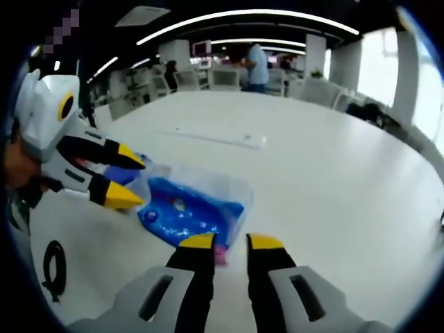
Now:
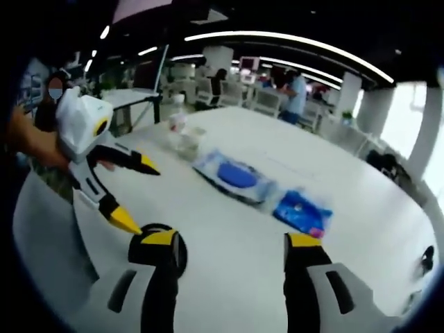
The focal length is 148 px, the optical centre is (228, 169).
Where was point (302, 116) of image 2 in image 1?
[268, 87]
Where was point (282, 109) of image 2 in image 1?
[244, 84]
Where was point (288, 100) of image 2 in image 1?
[248, 73]
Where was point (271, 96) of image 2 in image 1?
[228, 72]
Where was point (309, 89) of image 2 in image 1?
[274, 60]
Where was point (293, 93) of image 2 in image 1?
[250, 64]
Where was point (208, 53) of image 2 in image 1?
[163, 51]
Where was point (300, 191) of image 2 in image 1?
[167, 173]
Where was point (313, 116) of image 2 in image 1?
[279, 83]
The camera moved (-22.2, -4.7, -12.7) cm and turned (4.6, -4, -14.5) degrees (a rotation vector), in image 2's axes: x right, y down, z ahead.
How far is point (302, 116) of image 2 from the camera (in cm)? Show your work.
Match in image 1: (268, 87)
Lens distortion: too large to triangulate
Depth ≈ 260.7 cm
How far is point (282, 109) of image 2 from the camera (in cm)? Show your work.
Match in image 1: (244, 84)
Lens distortion: too large to triangulate
Depth ≈ 234.4 cm
